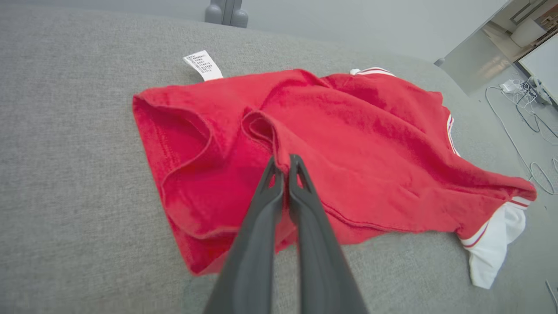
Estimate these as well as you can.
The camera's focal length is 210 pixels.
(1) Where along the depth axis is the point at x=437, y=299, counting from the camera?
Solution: 0.19 m
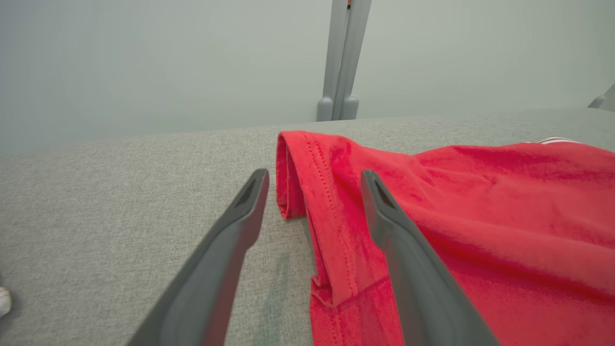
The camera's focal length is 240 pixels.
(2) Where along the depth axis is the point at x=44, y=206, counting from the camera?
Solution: 0.18 m
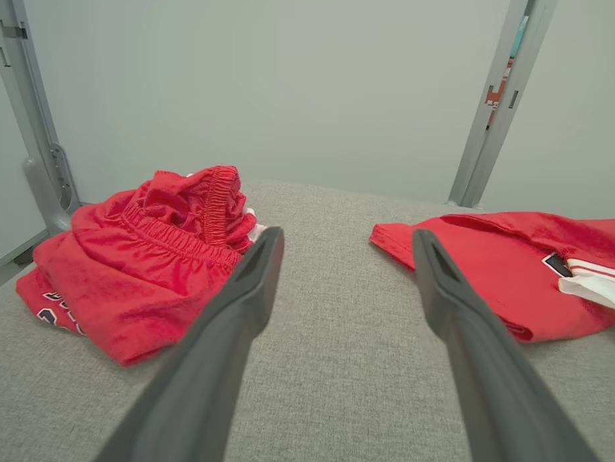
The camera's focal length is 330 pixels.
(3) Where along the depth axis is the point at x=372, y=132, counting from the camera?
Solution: 0.68 m
